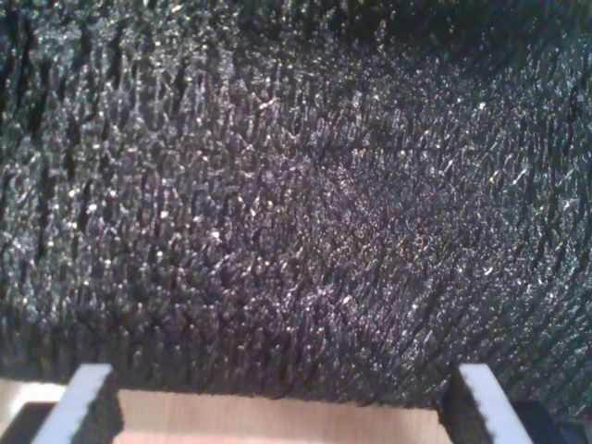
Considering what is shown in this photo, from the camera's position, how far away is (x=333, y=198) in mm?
235

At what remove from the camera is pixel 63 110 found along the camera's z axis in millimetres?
210

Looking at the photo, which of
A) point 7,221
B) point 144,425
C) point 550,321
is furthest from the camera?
point 144,425

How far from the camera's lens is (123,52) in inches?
8.72

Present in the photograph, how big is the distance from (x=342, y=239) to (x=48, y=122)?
0.394 ft

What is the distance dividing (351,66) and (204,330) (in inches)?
5.19

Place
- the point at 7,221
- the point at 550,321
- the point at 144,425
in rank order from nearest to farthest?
the point at 7,221 < the point at 550,321 < the point at 144,425

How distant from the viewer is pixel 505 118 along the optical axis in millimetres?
273

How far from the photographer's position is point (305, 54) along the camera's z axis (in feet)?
0.809

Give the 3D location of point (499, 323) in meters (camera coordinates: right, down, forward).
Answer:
(0.087, 0.042, 0.244)

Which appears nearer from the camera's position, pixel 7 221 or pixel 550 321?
pixel 7 221

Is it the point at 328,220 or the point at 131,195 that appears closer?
the point at 131,195

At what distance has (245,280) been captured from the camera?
0.709ft

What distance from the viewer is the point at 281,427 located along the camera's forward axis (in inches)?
11.81

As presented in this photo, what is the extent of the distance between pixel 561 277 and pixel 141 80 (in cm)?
20.1

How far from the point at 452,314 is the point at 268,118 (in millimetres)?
112

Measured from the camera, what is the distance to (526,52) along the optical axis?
0.936ft

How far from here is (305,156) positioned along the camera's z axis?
235 millimetres

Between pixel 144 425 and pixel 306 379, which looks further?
pixel 144 425

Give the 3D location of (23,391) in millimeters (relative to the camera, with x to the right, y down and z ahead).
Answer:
(-124, 75, 258)

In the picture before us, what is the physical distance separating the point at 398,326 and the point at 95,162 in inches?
5.27

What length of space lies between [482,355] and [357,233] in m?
0.074

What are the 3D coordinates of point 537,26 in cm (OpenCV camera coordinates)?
(12.3, -10.2, 29.1)
